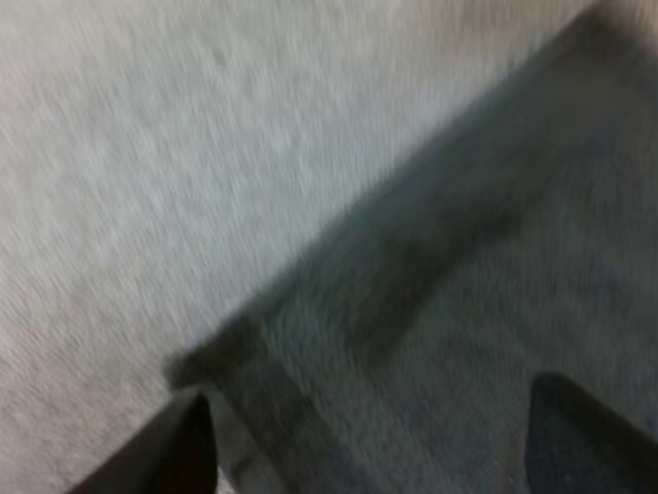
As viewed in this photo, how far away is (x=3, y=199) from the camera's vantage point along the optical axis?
226 mm

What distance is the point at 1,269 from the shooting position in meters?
0.217
